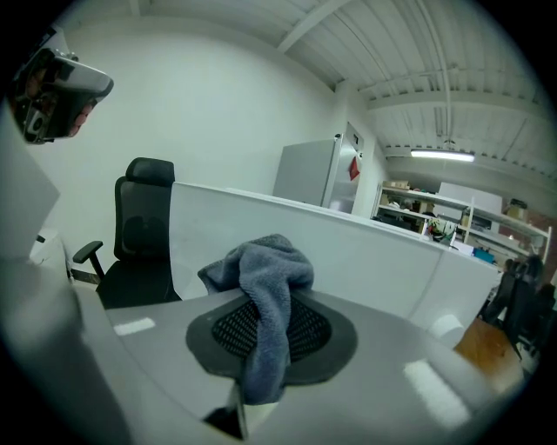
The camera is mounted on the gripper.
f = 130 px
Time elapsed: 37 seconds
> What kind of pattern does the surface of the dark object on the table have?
Small perforated holes
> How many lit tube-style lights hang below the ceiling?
There is one lit light.
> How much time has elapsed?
37 seconds
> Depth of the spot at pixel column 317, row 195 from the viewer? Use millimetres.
824
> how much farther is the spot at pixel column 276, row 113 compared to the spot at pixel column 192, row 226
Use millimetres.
870
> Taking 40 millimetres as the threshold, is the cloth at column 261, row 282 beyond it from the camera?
yes
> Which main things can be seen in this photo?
A table with a cloth on a dark perforated object, a black office chair, a white partition, a tall cabinet and cluttered shelves.
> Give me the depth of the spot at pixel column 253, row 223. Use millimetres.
127
